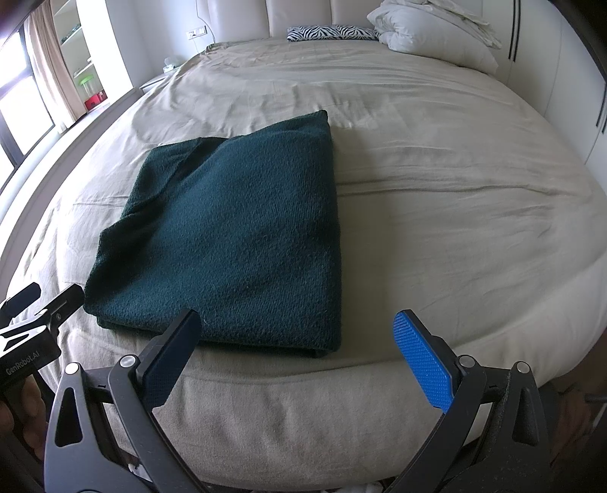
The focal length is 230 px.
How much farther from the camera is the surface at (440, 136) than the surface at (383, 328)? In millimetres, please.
Something like 144mm.
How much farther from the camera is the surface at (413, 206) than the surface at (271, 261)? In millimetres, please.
Something like 58mm.
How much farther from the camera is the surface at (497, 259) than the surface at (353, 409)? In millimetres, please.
Something like 50mm.
